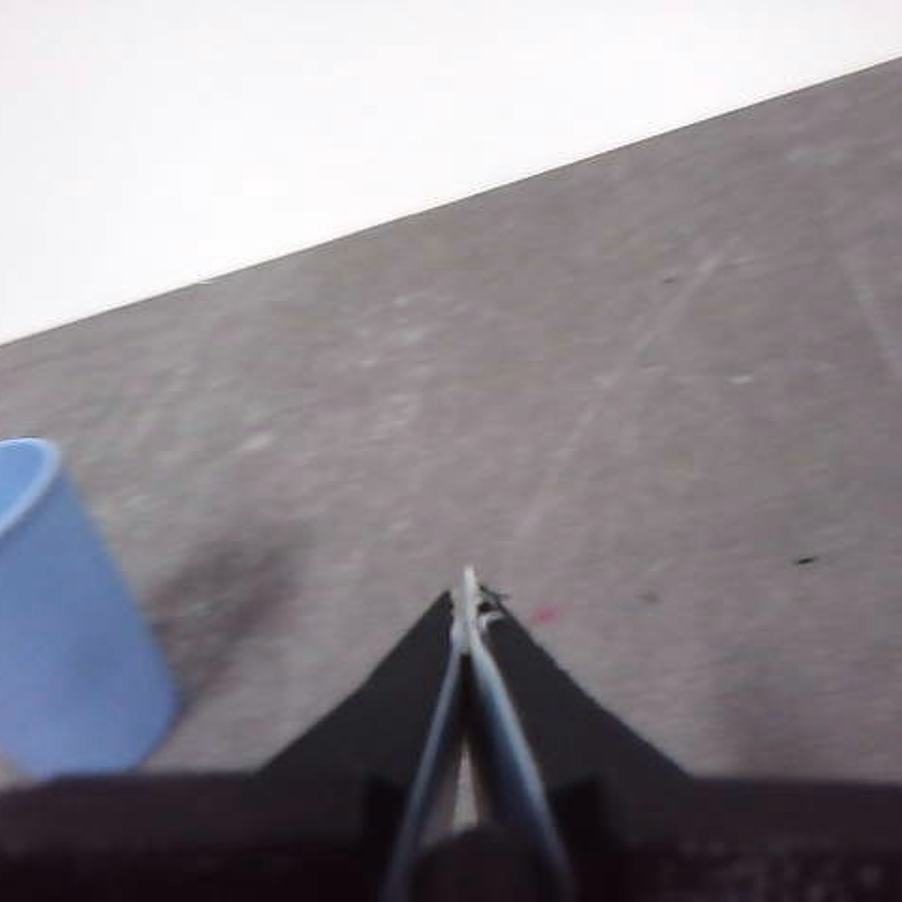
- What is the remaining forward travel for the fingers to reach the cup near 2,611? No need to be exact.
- about 102 mm
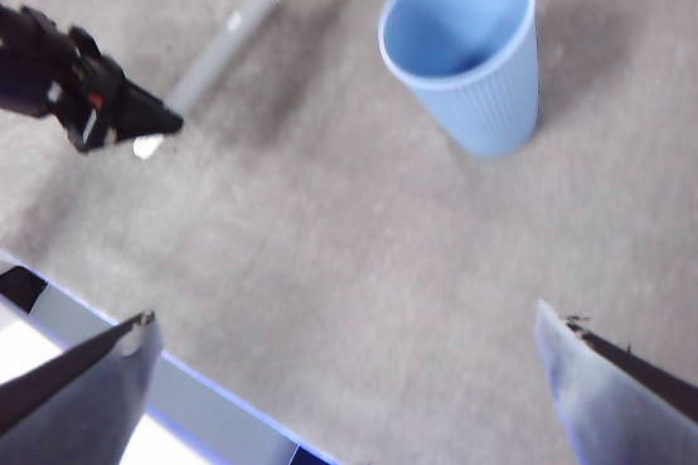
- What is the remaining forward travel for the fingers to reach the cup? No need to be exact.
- about 266 mm
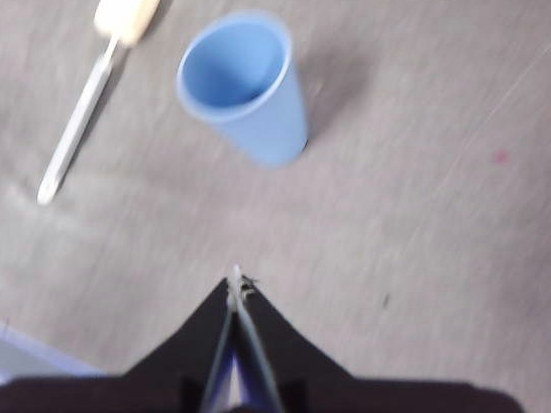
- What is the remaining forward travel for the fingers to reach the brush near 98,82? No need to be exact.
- about 397 mm
